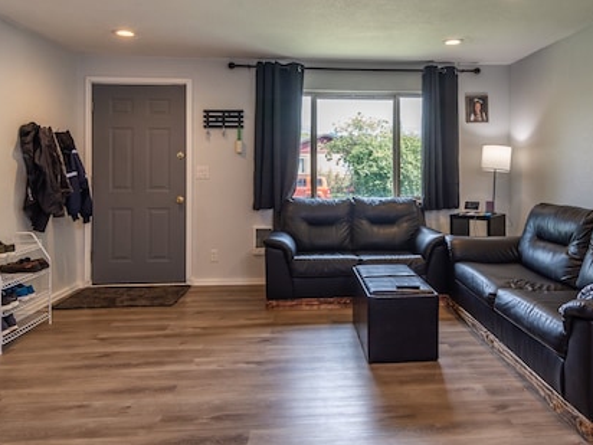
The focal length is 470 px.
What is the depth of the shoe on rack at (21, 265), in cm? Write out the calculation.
Edge pixels: (0, 267), (49, 264)
Real size ≈ 37.1 cm
Size in pixels = √((49 - 0)² + (267 - 264)²) = 49 px
Distance from the camera = focal length · real size / size in pixels = 470 · 37.1 / 49 = 355.9 cm
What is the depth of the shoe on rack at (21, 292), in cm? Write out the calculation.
Edge pixels: (8, 294), (33, 286)
Real size ≈ 19.5 cm
Size in pixels = √((33 - 8)² + (294 - 286)²) = 26 px
Distance from the camera = focal length · real size / size in pixels = 470 · 19.5 / 26 = 352.5 cm
